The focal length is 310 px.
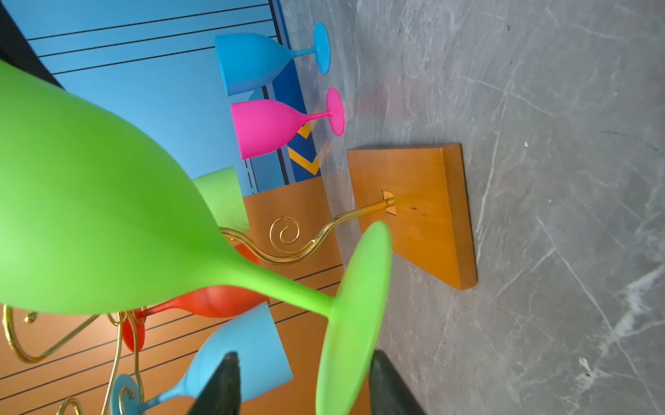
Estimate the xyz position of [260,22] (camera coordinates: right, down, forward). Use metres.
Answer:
(-0.170, -0.403, 0.698)

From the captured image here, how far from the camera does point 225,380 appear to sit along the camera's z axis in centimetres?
8.0

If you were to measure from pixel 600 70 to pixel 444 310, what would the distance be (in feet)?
0.848

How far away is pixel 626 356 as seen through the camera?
0.197 metres

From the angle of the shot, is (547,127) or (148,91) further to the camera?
(148,91)

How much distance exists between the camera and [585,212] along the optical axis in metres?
0.194

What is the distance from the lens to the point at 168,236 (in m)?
0.107

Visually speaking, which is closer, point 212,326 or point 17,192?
point 17,192

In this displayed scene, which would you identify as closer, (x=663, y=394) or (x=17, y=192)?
(x=17, y=192)

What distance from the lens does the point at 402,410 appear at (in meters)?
0.073

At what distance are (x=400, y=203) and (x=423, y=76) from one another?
12.2cm

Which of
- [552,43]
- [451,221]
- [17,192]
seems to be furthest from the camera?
[451,221]

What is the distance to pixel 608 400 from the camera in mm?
214

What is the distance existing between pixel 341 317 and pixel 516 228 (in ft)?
0.577

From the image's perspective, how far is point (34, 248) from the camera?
89mm

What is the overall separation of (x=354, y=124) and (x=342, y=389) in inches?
15.47

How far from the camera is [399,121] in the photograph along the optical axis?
34.7 centimetres

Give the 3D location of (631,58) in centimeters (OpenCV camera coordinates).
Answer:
(13.7, -6.5, 15.5)

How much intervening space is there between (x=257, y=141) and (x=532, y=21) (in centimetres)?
34.8

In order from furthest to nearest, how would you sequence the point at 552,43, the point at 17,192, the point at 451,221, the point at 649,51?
the point at 451,221 → the point at 552,43 → the point at 649,51 → the point at 17,192

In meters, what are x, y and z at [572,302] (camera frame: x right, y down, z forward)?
(0.152, 0.056, 0.218)

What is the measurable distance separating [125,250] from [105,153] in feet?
0.102

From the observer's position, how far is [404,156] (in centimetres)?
31.6
